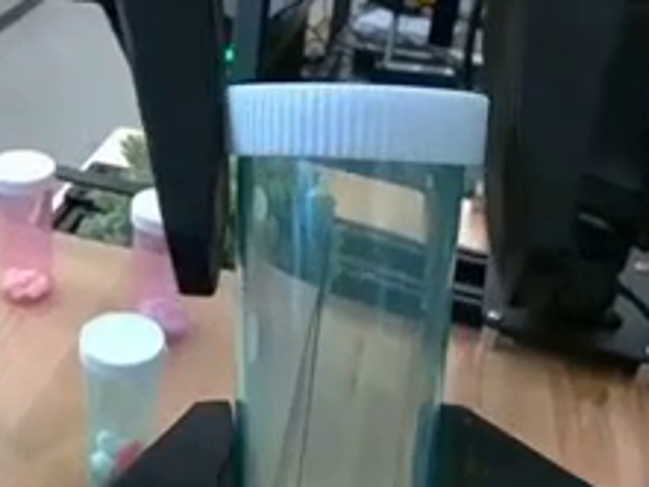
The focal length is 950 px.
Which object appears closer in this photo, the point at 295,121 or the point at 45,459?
the point at 295,121

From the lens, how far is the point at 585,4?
4.41 inches

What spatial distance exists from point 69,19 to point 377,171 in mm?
3405

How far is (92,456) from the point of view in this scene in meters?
0.319

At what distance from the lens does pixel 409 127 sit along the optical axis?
0.309 feet

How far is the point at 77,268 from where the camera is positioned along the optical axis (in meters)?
0.429

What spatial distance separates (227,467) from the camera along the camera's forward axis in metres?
0.088

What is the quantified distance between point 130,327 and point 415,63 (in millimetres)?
2438

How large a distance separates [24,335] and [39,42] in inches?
114.58

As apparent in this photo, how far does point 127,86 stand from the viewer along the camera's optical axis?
2.896 m

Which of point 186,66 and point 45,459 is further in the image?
point 45,459

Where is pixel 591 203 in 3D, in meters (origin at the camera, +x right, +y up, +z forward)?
(0.172, 0.025, 0.630)

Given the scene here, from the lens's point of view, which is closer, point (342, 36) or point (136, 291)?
point (136, 291)

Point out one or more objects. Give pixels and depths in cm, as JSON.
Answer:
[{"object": "green bottle", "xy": [336, 385], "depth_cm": 9.8}]

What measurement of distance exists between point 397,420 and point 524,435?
1.697 ft

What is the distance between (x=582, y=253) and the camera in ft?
2.127

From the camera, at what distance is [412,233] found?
0.097 m

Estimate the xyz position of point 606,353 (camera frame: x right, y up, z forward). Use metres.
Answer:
(0.188, -0.075, 0.649)
